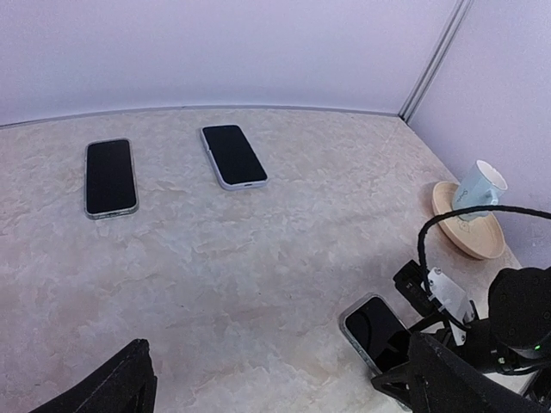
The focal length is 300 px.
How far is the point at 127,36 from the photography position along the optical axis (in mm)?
428

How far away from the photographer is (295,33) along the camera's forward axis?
1.797 ft

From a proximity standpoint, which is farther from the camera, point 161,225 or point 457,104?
point 457,104

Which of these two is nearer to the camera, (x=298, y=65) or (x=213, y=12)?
(x=213, y=12)

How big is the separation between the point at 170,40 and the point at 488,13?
0.767 m

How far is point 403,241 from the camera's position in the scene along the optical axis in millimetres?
462

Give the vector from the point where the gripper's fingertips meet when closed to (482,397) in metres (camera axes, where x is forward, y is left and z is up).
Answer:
(-0.043, -0.049, 0.005)

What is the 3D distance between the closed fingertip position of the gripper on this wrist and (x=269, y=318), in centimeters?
24.0

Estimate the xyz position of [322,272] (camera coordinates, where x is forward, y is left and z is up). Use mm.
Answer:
(384, -59, -84)

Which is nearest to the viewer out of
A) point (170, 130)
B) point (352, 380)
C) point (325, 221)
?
point (352, 380)

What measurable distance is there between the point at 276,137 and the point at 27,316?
0.490m

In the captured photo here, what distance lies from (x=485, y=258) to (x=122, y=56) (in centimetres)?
76.1

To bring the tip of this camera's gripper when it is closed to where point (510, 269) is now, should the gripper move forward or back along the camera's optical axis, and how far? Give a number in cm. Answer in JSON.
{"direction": "forward", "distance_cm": 7.7}

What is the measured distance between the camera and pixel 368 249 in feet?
1.413

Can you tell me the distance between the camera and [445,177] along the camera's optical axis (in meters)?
0.652

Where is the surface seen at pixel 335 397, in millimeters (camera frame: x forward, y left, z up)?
(277, -63, -202)

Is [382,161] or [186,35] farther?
[382,161]

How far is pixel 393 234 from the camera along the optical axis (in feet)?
1.530

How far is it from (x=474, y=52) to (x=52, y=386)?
1.025m

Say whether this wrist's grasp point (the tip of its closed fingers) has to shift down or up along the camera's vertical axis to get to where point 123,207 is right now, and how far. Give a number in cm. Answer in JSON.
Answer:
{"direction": "up", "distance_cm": 5.0}

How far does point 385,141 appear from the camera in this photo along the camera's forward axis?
0.675 metres

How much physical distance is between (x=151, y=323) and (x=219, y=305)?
0.077m

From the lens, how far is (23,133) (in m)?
0.399

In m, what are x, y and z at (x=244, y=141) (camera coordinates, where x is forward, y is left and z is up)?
(0.506, 0.055, 0.111)

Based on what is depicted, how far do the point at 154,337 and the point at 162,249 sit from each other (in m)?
0.109

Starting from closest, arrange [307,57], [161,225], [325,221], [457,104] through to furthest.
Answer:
[161,225], [325,221], [307,57], [457,104]

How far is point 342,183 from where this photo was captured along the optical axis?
0.519 metres
